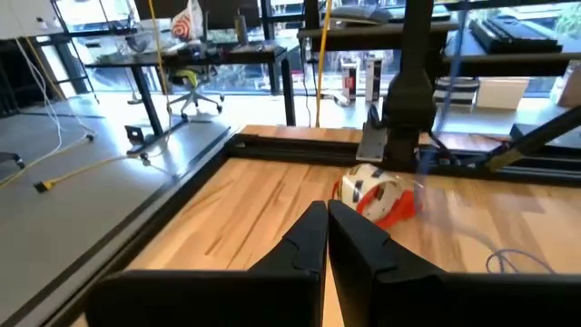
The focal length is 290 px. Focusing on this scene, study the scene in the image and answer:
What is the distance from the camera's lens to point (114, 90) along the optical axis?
3.86 metres

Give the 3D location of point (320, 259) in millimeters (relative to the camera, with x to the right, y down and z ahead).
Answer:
(6, 20, 64)

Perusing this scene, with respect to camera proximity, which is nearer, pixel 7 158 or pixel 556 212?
pixel 556 212

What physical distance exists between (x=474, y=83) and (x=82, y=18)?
162.85 inches

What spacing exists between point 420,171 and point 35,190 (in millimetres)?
2709

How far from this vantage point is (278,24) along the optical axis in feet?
9.81

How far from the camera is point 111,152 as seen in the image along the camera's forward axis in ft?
8.64

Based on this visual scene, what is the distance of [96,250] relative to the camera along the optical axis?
159.1 centimetres

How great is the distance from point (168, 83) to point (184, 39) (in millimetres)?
598

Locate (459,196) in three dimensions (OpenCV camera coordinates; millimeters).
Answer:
(272, 50, 476)

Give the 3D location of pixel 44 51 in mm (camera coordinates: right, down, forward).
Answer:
(-3015, -1390, 3514)

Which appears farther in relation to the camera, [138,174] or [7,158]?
[7,158]

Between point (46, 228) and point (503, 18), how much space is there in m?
2.53

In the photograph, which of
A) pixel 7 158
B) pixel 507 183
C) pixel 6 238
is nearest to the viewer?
pixel 507 183

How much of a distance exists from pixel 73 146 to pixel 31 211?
1.05 m

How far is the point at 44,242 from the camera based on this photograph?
5.504ft

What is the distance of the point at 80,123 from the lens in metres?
3.35

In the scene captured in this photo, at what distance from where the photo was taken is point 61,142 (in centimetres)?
292.7

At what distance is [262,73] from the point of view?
139.36 inches

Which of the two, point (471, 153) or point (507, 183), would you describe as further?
point (471, 153)

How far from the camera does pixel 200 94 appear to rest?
320.2cm

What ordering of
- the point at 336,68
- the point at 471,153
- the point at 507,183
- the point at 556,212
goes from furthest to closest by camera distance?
the point at 336,68 → the point at 471,153 → the point at 507,183 → the point at 556,212

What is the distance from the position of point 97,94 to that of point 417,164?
4732 mm
